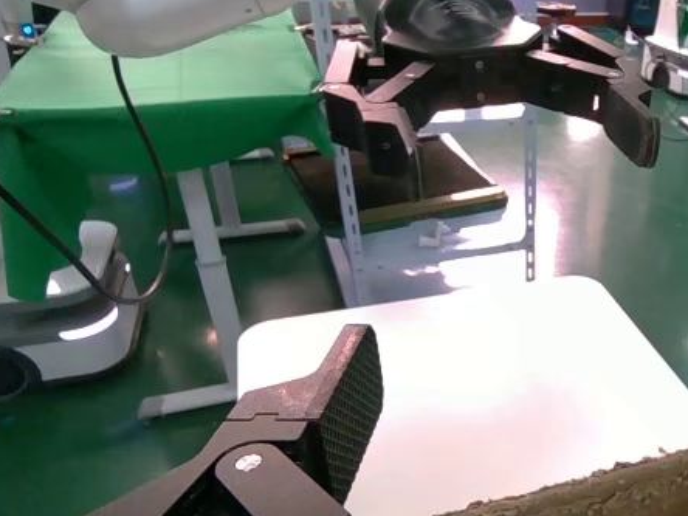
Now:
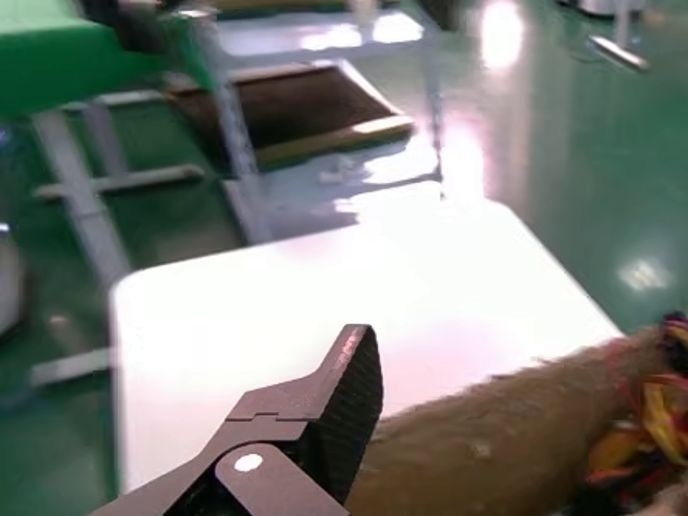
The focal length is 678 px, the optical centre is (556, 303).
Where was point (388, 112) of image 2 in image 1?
[484, 182]
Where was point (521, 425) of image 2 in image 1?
[638, 512]
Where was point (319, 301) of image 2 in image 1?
[422, 364]
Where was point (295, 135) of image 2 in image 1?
[397, 199]
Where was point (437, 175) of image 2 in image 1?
[527, 245]
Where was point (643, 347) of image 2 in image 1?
out of view
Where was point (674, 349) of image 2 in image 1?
out of view
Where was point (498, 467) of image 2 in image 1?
out of view
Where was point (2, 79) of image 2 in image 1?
[159, 143]
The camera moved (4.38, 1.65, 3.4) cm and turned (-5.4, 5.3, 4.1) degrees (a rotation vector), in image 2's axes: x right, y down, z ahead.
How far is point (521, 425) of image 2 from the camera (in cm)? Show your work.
Same point in image 1: (638, 512)
Lens distortion: small
Corrected for the turn = (638, 512) rotated by (5.4, -5.3, -4.1) degrees = (586, 439)
Parallax in x = 586 - 521 = 65 px
Pixels from centre = 586 - 556 = 30 px
Depth = (focal length × move right - pixels from centre × move ahead) / parallax = (678 × 4.38 - 30 × 3.4) / 65 = (2969.64 - 102) / 65 = 2867.64 / 65 = 44.1 cm
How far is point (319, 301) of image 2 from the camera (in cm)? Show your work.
Same point in image 1: (422, 364)
Lens distortion: small
Corrected for the turn = (422, 364) rotated by (5.4, -5.3, -4.1) degrees = (359, 312)
Parallax in x = 359 - 319 = 40 px
Pixels from centre = 359 - 556 = -197 px
Depth = (focal length × move right - pixels from centre × move ahead) / parallax = (678 × 4.38 - (-197) × 3.4) / 40 = (2969.64 - (-669.8)) / 40 = 3639.44 / 40 = 91.0 cm
